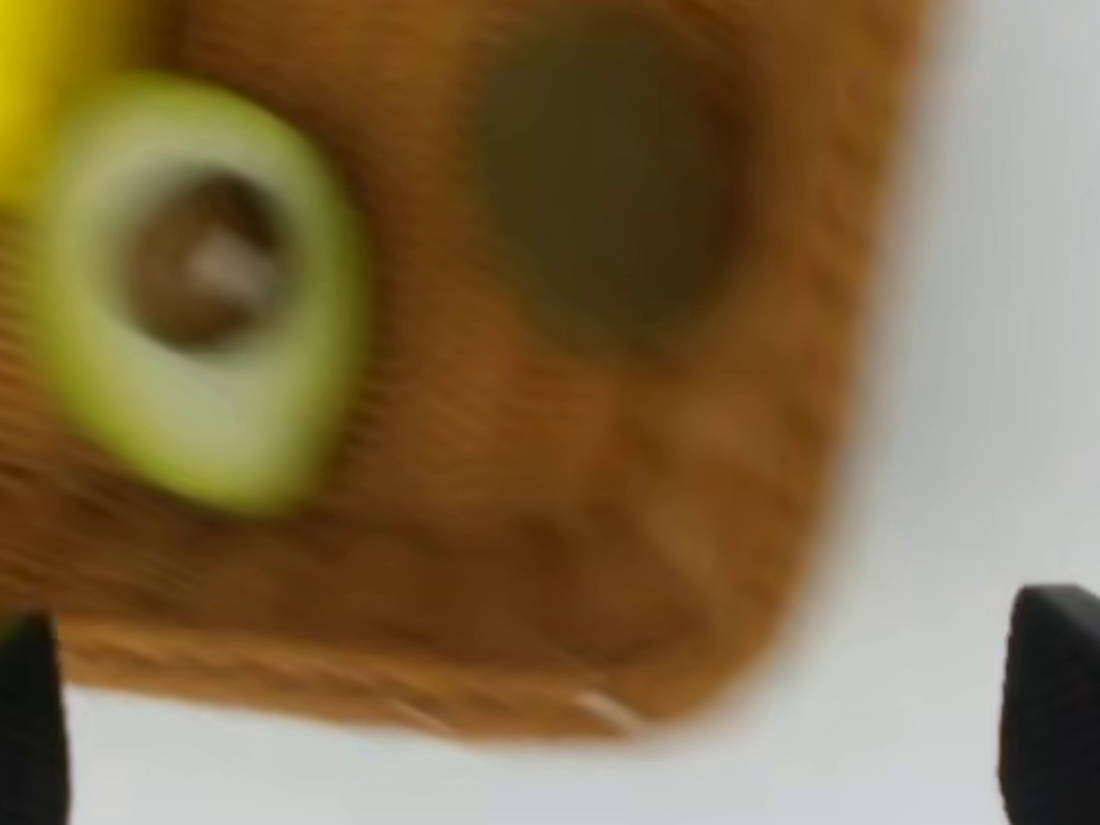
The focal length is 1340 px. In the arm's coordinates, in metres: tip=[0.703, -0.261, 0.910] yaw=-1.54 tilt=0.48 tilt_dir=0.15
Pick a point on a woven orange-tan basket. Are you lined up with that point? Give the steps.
Woven orange-tan basket: pixel (555, 539)
Where the gripper would land: (550, 539)
Gap right in the picture ~ 0.001 m
Gap up in the picture ~ 0.000 m
Picture right, in the arm's axes = (cos(yaw), sin(yaw)) = (cos(-1.54), sin(-1.54)) = (0.031, -1.000)
Picture up, in the arm's axes = (-sin(yaw), cos(yaw)) = (1.000, 0.031)
Move = gap right * picture right + gap up * picture up = 0.001 * (0.031, -1.000) + 0.000 * (1.000, 0.031) = (0.000, -0.001) m
New position = tip + move = (0.703, -0.261) + (0.000, -0.001) = (0.703, -0.262) m
Distance to move = sqrt(0.000**2 + (-0.001)**2) = 0.001 m
Lined up (within 0.02 m)? 0.001 < 0.02, so yes
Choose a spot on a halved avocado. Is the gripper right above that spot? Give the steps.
Halved avocado: pixel (197, 267)
Where the gripper would land: (550, 539)
Gap right in the picture ~ -0.068 m
Gap up in the picture ~ 0.055 m
Picture right, in the arm's axes = (cos(yaw), sin(yaw)) = (cos(-1.54), sin(-1.54)) = (0.031, -1.000)
Picture up, in the arm's axes = (-sin(yaw), cos(yaw)) = (1.000, 0.031)
Move = gap right * picture right + gap up * picture up = -0.068 * (0.031, -1.000) + 0.055 * (1.000, 0.031) = (0.053, 0.070) m
New position = tip + move = (0.703, -0.261) + (0.053, 0.070) = (0.756, -0.191) m
Distance to move = sqrt(0.053**2 + 0.070**2) = 0.088 m
Lined up (within 0.02 m)? 0.088 >= 0.02, so no
